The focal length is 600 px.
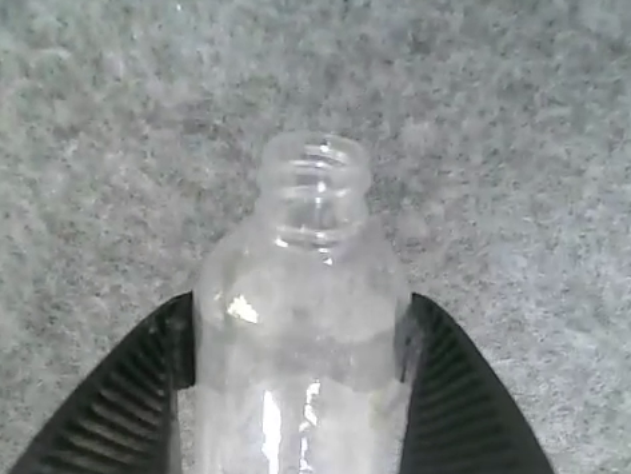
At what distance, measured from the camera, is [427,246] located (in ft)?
0.53

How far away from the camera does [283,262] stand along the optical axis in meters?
0.14

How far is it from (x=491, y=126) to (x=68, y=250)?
116 millimetres

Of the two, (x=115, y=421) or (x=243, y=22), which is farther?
(x=243, y=22)

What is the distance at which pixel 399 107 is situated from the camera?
0.478 ft

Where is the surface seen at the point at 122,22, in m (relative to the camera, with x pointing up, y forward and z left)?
(0.050, 0.139, 0.045)

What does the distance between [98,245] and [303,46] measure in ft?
0.25

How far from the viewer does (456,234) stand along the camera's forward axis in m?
0.16

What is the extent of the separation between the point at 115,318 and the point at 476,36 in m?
0.12

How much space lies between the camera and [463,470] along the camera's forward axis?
0.288ft

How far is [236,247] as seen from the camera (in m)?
0.15

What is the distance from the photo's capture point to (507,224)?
0.16m

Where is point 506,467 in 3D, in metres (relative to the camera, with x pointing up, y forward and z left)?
(-0.033, 0.087, -0.027)

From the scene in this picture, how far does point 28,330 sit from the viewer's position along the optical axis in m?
0.17

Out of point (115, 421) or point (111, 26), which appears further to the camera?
point (111, 26)

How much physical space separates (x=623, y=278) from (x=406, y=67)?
0.277ft

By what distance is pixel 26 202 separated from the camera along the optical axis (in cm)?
15.8

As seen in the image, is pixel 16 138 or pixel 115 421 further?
pixel 16 138

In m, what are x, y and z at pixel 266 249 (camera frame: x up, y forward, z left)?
(-0.003, 0.142, 0.012)

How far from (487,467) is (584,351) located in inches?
4.07

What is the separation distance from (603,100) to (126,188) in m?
0.12
